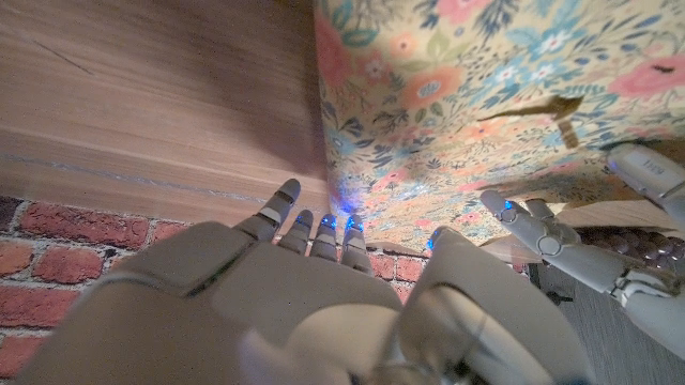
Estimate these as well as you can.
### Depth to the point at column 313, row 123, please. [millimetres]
The point at column 313, row 123 sits about 158 millimetres away.

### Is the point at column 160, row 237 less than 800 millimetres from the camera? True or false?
True.

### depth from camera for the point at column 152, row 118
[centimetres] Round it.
It's roughly 17 centimetres from the lens.

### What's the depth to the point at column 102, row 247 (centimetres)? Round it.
I'd estimate 46 centimetres.

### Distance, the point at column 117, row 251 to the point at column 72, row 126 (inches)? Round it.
Estimated: 16 inches.

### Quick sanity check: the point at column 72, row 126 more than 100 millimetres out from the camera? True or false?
True.

